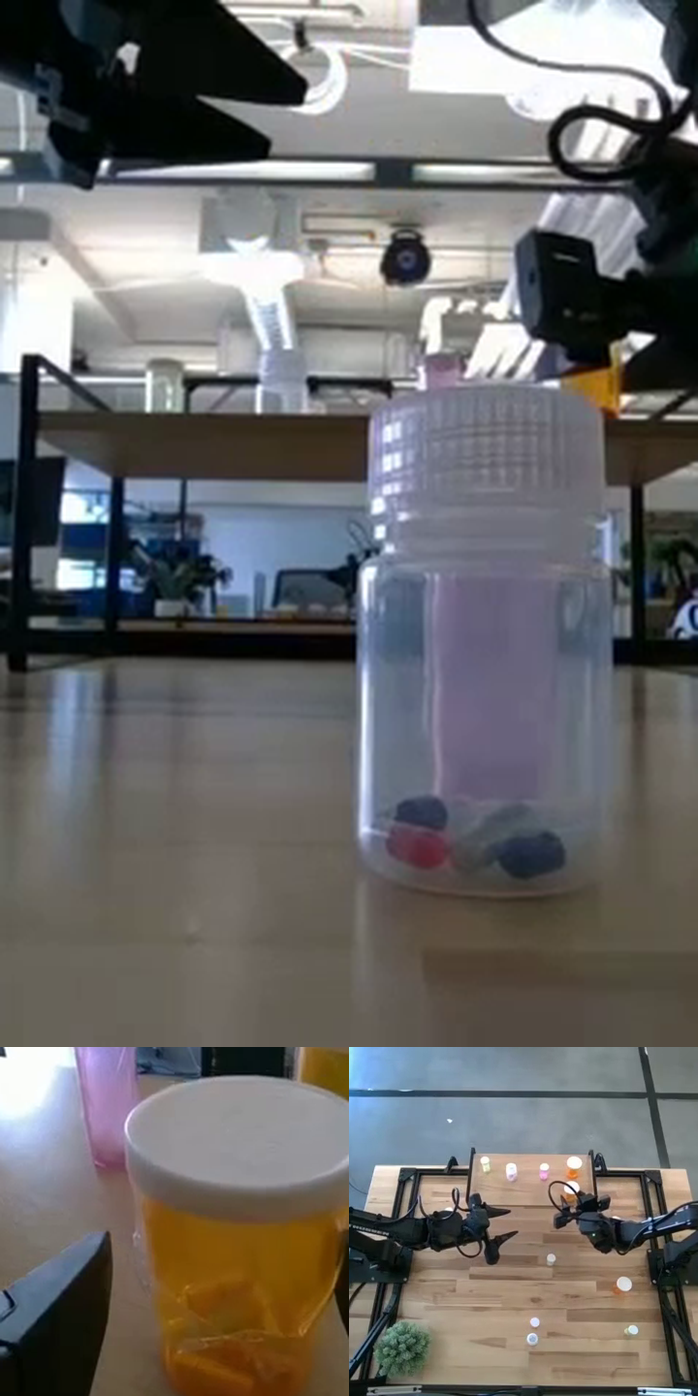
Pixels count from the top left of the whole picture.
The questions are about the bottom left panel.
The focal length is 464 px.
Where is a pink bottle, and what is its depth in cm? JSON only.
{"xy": [105, 1084], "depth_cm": 17.7}
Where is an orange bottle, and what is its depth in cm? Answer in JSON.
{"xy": [248, 1232], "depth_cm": 7.6}
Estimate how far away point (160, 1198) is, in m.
0.077
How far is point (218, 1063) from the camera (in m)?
2.797
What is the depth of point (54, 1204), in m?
0.177
